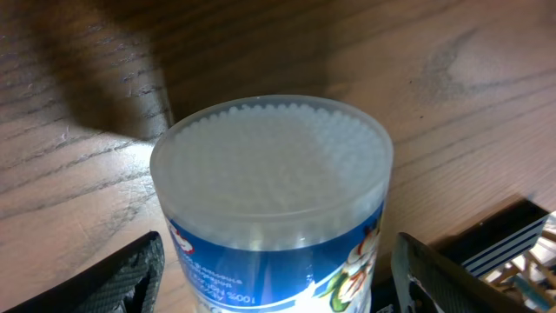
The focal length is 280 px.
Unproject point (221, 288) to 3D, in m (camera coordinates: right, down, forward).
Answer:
(-0.014, 0.035, 0.075)

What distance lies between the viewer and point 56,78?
0.10m

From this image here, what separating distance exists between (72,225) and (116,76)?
7.3cm

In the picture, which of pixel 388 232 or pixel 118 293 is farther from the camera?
pixel 388 232

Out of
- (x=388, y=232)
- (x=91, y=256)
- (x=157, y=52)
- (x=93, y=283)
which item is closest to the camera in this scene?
(x=93, y=283)

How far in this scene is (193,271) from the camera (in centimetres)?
7.8

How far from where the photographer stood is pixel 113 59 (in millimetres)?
99

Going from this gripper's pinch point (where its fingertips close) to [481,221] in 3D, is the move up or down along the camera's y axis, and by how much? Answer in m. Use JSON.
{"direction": "down", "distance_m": 0.029}

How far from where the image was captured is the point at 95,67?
0.10 meters

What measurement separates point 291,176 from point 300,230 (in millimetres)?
26

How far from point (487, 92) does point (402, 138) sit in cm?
6.5

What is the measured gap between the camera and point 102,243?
13.6cm

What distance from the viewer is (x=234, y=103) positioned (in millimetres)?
118

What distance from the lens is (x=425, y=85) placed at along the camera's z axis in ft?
0.51

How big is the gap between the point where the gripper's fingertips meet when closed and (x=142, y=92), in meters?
0.08

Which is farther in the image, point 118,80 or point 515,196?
point 515,196

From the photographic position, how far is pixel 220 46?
0.11 metres

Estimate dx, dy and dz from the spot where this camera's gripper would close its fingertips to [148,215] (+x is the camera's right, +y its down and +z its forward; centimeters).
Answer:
(-6.2, -0.6, 4.2)

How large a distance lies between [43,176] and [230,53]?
89 millimetres

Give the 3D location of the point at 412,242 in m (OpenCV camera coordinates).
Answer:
(0.040, 0.025, 0.082)

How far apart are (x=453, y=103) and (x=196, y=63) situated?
154mm

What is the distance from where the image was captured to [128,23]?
95 mm

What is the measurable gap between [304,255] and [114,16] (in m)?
0.10

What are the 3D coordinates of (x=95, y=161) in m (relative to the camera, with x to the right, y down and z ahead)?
(-0.074, 0.002, 0.115)

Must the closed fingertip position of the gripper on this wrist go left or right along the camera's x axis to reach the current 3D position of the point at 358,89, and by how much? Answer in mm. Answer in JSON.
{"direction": "right", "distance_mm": 42}

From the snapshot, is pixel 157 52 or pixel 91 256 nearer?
pixel 157 52

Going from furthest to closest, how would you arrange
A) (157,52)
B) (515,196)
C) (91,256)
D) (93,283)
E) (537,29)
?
(515,196) > (537,29) > (91,256) > (157,52) > (93,283)
